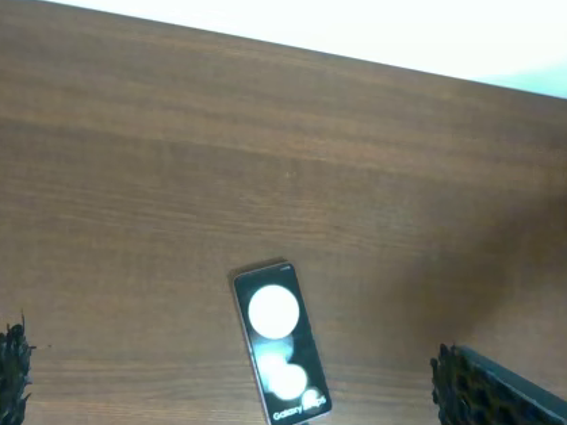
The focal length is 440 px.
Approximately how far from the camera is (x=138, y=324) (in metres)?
0.439

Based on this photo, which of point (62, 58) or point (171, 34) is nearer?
point (62, 58)

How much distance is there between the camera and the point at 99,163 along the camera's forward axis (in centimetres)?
45.9

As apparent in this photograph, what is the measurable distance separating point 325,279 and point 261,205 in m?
0.111

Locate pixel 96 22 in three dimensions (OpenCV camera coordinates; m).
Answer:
(-0.217, -0.221, 0.489)

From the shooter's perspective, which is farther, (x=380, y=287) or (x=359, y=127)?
(x=359, y=127)

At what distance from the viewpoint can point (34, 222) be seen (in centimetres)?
42.8

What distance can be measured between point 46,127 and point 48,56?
86mm

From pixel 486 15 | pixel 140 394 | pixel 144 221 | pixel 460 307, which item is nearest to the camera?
pixel 140 394

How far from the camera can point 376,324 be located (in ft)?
1.692

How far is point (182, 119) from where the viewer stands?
49.6 centimetres

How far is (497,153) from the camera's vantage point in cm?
61.7

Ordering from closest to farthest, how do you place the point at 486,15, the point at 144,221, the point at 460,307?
the point at 144,221
the point at 486,15
the point at 460,307

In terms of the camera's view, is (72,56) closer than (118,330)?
No

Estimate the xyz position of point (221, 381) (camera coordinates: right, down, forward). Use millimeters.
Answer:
(-65, 175, 452)

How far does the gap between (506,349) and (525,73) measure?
0.358 m

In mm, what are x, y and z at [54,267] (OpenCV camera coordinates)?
(-232, 56, 425)

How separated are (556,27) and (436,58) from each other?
127 millimetres

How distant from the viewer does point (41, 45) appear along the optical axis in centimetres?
46.5

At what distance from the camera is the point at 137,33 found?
0.501 metres

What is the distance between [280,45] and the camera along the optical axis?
55.4 centimetres

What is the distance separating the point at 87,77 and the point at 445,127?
0.453 metres

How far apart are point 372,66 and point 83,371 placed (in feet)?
1.634
